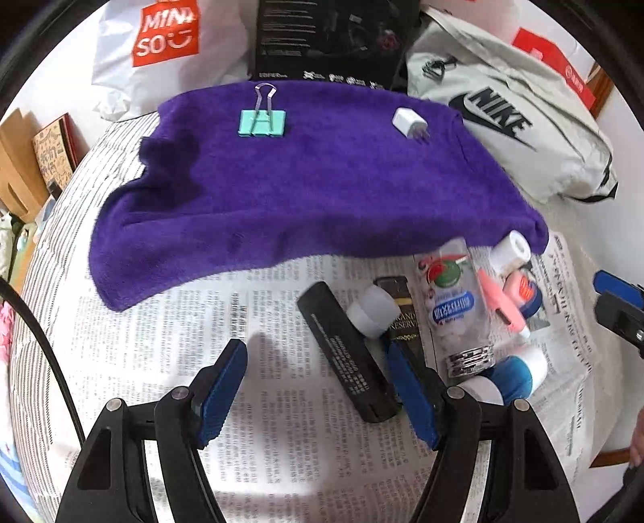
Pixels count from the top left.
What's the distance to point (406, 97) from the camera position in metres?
0.233
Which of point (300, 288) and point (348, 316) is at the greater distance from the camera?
point (300, 288)
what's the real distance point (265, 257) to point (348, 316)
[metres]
0.057
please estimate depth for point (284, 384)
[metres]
0.119
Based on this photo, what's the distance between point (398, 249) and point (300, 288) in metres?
0.069
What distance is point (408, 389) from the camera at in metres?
0.084
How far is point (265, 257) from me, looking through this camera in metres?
0.138
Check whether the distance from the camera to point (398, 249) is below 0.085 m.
No.
